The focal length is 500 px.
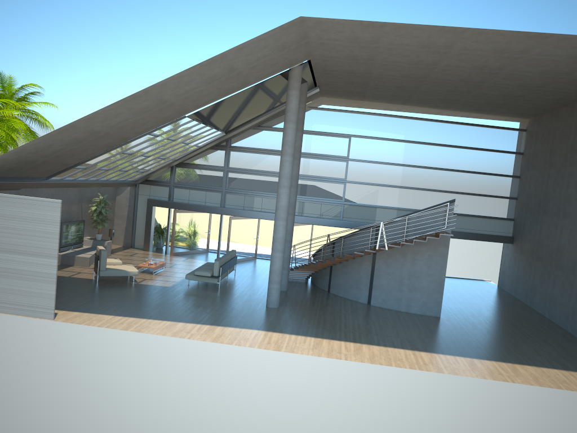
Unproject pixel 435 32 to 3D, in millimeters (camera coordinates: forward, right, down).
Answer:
(10538, 3095, -3880)

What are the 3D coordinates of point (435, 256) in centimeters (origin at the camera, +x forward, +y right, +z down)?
(1520, 448, 123)

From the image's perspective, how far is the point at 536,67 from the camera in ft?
40.9

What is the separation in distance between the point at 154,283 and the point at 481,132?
46.5 feet

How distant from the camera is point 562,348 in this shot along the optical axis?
43.5ft

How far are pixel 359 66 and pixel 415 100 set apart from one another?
5.18 meters

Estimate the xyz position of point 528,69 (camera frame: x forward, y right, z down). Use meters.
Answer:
(12.76, 6.12, -3.75)

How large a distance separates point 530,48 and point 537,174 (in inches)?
357

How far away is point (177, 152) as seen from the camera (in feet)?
62.6

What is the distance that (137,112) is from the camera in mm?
12287

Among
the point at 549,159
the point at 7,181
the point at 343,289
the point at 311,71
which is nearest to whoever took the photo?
the point at 7,181

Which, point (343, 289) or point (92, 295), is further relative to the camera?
point (343, 289)

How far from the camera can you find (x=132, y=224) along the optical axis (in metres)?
22.2

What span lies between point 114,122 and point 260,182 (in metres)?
9.00

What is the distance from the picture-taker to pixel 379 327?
13.5m

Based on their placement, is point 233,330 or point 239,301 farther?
point 239,301

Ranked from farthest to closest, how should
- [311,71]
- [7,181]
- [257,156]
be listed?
[257,156] > [311,71] > [7,181]

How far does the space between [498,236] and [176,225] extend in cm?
1347

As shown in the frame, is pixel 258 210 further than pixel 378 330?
Yes

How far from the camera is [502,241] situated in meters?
20.6

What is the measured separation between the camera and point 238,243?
21.2 m

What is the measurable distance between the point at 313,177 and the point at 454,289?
7.24 metres

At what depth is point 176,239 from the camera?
2130 centimetres
